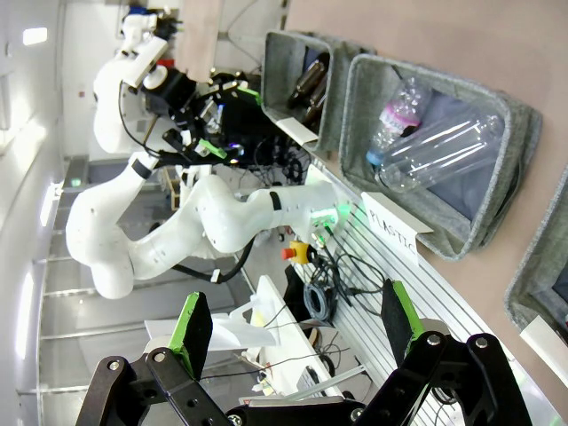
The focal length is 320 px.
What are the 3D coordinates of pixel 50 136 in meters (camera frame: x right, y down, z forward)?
(-3.848, -1.338, 4.098)

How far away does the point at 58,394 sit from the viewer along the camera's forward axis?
2014 millimetres

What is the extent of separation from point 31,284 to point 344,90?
3.856 m

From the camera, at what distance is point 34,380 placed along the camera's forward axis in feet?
6.472

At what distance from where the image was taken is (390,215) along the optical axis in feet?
1.552

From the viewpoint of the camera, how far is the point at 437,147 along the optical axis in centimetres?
46.4

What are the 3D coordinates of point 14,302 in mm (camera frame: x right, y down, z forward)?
(-2811, 857, 2375)

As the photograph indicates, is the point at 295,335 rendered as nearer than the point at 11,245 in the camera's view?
Yes

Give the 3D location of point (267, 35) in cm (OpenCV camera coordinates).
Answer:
(-5.1, -46.2, 72.1)

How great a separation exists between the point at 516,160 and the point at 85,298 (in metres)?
3.865

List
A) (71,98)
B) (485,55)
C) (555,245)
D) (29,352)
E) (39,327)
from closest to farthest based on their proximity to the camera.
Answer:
(555,245), (485,55), (29,352), (39,327), (71,98)

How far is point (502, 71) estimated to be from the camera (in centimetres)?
34.9

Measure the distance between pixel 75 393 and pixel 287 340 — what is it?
245.4 cm

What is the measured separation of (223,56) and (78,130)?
4.402 metres

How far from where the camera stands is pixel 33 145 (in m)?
3.487

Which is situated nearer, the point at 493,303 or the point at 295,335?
the point at 493,303

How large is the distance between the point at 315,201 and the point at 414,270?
1.169 feet

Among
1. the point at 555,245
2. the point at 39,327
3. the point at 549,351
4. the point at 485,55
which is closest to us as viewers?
the point at 549,351

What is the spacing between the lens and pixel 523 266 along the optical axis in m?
0.286

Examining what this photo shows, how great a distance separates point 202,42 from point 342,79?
5.810 feet

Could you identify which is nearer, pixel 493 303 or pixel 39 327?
pixel 493 303

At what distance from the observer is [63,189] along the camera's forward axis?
4.404m

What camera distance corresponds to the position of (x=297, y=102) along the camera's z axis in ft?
2.614
